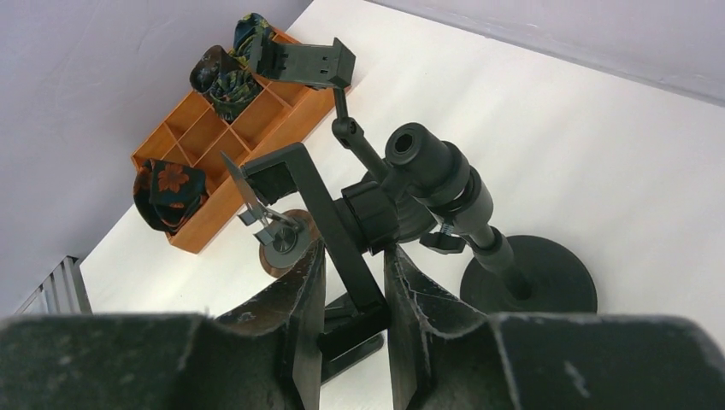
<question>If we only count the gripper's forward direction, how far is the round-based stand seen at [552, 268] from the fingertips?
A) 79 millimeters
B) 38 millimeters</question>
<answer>A</answer>
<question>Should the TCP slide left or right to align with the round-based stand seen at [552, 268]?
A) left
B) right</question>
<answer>B</answer>
